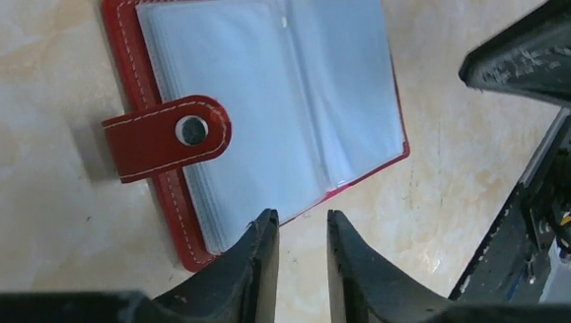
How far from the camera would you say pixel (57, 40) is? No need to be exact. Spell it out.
fourteen centimetres
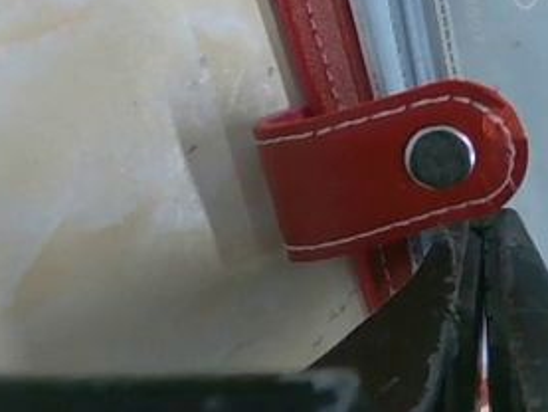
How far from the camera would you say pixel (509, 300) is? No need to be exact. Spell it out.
ten centimetres
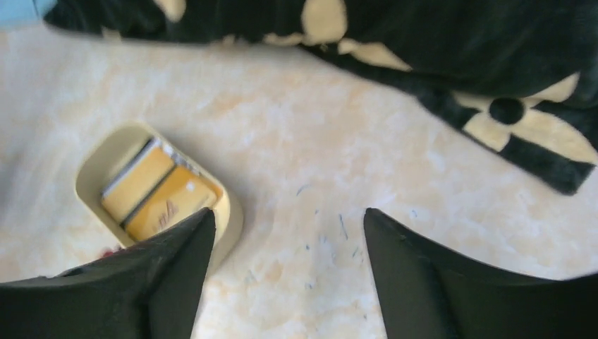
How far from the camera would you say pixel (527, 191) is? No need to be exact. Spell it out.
twenty-seven centimetres
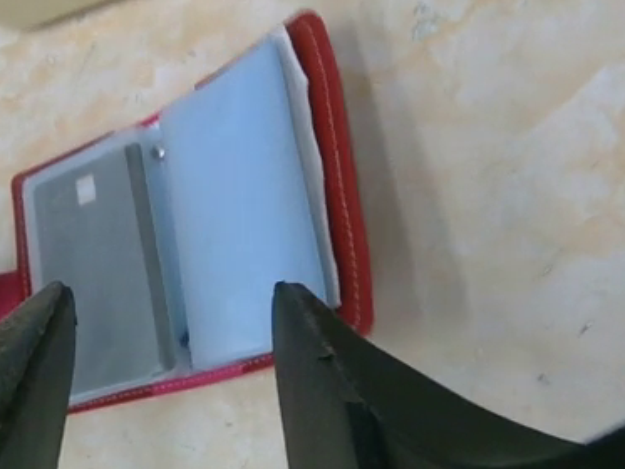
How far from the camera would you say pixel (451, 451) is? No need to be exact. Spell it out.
seven centimetres
